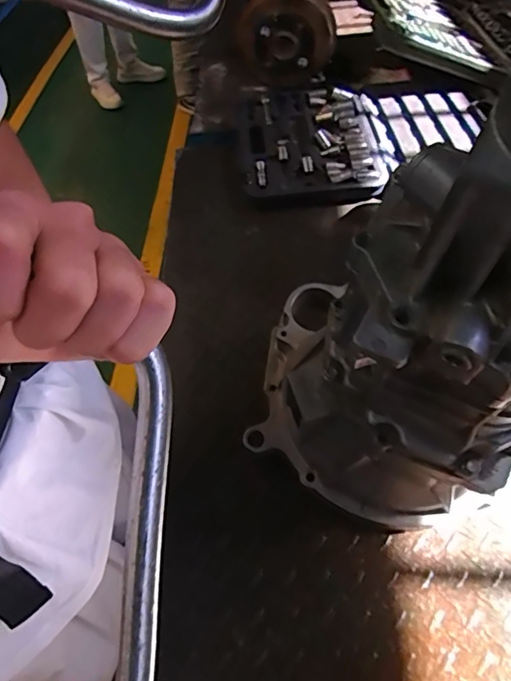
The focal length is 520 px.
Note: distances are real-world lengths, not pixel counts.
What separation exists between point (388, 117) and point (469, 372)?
3.353ft

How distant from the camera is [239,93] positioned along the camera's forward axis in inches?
52.00

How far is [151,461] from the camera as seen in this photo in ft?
0.631

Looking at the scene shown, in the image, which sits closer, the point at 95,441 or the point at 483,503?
the point at 95,441

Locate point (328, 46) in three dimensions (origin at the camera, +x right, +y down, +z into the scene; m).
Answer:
(0.173, -0.716, 1.220)

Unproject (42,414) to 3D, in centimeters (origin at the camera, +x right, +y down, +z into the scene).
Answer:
(-16.1, 5.4, 38.6)

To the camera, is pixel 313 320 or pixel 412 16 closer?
pixel 313 320

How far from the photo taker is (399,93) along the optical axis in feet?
3.964

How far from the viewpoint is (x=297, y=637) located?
1.999 ft

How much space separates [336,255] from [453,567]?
1.695ft

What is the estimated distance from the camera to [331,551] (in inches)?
25.96

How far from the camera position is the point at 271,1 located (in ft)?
3.878

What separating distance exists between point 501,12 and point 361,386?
1.581 metres

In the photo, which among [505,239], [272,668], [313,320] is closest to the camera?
[505,239]

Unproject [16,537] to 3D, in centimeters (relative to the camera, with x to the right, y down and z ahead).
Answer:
(-16.4, 13.3, 35.5)

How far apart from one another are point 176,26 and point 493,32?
1526 millimetres

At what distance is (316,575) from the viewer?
647mm

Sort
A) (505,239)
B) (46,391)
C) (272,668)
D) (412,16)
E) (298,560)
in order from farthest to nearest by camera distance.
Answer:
(412,16), (298,560), (272,668), (46,391), (505,239)

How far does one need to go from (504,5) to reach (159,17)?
5.803 ft

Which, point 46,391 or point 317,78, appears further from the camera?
point 317,78

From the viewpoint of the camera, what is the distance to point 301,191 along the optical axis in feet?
3.353

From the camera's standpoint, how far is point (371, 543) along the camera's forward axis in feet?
2.166

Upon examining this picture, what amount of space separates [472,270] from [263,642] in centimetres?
48.7
